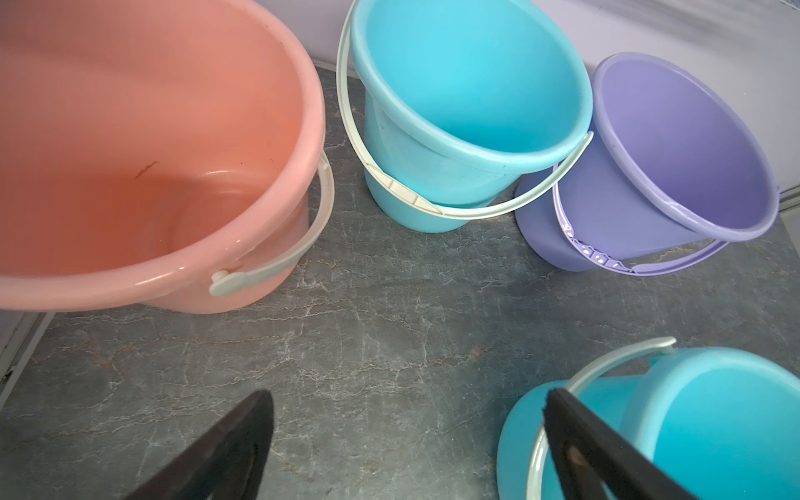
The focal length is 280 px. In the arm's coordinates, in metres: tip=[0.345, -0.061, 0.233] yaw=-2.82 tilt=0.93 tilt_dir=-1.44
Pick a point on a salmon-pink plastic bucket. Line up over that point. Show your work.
Salmon-pink plastic bucket: pixel (130, 130)
Spot straight below the gripper: (349, 391)
Offset right in the image ≈ -0.211 m
Offset up in the image ≈ 0.195 m
Image right, in the arm's axes = (cos(yaw), sin(yaw)) = (cos(-2.82), sin(-2.82)) = (-0.949, -0.316)
Image up, in the arm's axes = (-sin(yaw), cos(yaw)) = (0.316, -0.949)
Move = offset right * image right + offset up * image up = -0.211 * (-0.949, -0.316) + 0.195 * (0.316, -0.949) = (0.262, -0.118) m
New position = tip + move = (0.345, -0.061) + (0.262, -0.118) = (0.607, -0.179) m
Length of the move = sqrt(0.262^2 + (-0.118)^2) = 0.287 m
Lined up before the move (within 0.02 m)? 0.287 >= 0.02, so no
